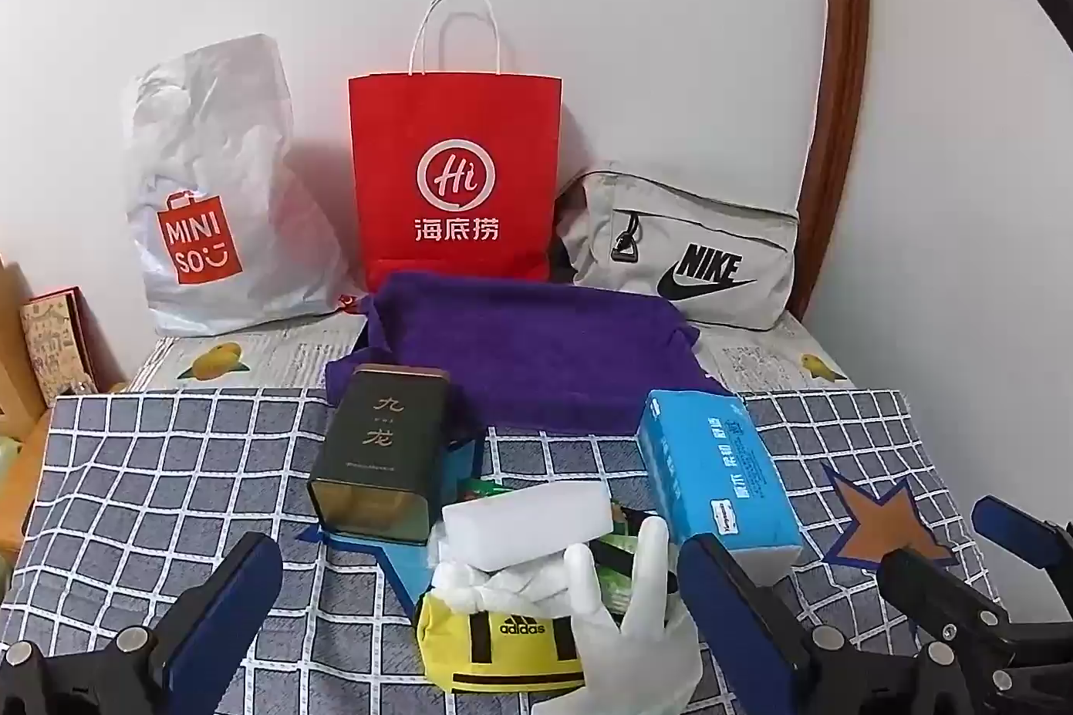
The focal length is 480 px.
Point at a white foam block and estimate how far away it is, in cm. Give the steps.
Location: (528, 522)
Edges: (442, 546), (610, 505)
Apparent size = √((610 − 442)² + (546 − 505)²) = 173 px
Physical size ≈ 9.2 cm
Distance from the camera = focal length × physical size ÷ apparent size = 480 × 9.2 ÷ 173 = 25.5 cm
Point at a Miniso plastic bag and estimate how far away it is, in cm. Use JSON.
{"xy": [210, 197], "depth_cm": 37.3}
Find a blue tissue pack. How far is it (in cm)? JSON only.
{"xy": [717, 474], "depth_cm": 29.5}
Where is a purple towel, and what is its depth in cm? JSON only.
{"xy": [528, 351], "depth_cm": 48.9}
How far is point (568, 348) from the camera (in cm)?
49.3
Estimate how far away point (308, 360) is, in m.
0.472
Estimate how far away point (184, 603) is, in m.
0.071
